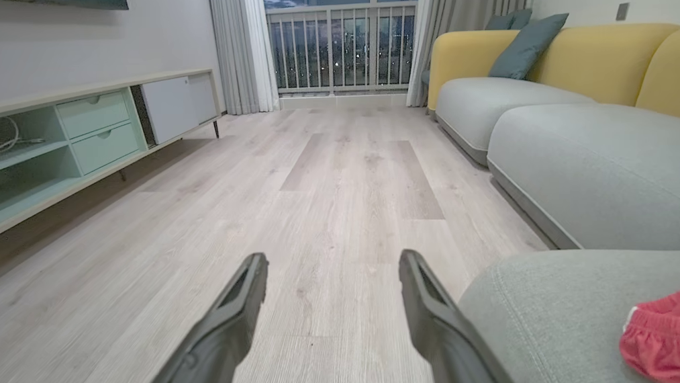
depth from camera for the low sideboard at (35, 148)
approximately 1.22m
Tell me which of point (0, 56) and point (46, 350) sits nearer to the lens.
point (46, 350)
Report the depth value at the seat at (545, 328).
approximately 0.35m
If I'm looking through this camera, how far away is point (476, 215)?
approximately 1.35m
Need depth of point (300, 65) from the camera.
approximately 3.97m
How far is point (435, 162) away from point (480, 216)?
approximately 0.71m
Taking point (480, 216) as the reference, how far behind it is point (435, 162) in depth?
approximately 0.66m
